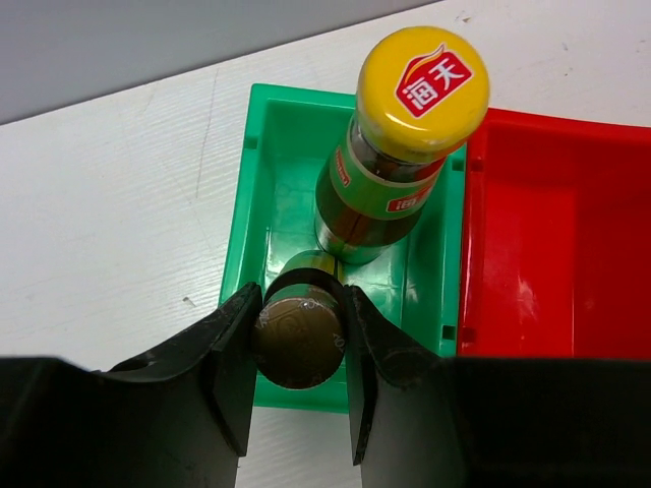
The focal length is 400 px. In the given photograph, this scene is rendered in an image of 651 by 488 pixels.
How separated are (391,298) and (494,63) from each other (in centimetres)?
20.3

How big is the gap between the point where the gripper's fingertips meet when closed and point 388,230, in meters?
0.045

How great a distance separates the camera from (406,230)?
0.174 meters

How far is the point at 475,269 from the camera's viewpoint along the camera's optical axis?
20.3cm

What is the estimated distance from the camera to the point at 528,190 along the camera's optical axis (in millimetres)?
286

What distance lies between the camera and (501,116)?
0.215m

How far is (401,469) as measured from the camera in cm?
5.9

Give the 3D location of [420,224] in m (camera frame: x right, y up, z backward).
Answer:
(0.065, 0.015, -0.252)

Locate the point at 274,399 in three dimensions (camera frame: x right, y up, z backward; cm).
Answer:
(-2.5, -8.7, -23.0)

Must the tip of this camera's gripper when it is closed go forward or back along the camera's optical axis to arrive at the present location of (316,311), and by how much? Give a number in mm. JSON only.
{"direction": "back", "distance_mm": 35}

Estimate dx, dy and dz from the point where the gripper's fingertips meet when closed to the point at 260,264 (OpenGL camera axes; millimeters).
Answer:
(-31, 6, -105)

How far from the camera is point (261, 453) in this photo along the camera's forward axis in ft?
0.861

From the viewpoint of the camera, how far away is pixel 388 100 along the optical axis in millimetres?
94

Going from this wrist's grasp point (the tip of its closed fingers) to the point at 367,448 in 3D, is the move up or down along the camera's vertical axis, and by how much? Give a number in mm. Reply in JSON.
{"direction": "down", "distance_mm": 22}

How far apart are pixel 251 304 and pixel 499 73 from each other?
28.9 centimetres

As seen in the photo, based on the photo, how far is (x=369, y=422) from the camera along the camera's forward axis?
0.072 m

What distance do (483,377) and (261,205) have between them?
0.210 metres

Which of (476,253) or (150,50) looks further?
(150,50)

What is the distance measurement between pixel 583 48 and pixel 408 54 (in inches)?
12.11

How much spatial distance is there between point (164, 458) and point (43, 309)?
26.9cm

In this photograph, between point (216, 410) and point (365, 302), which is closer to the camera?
point (216, 410)

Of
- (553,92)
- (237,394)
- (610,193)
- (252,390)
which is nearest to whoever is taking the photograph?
(237,394)

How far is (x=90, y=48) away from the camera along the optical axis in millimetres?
258

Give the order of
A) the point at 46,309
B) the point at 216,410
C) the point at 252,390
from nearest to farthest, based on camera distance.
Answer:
the point at 216,410 < the point at 252,390 < the point at 46,309

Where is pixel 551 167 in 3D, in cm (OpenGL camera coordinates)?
(14.9, 5.1, -25.3)

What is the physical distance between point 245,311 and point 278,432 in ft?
0.596

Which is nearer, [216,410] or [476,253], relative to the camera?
[216,410]
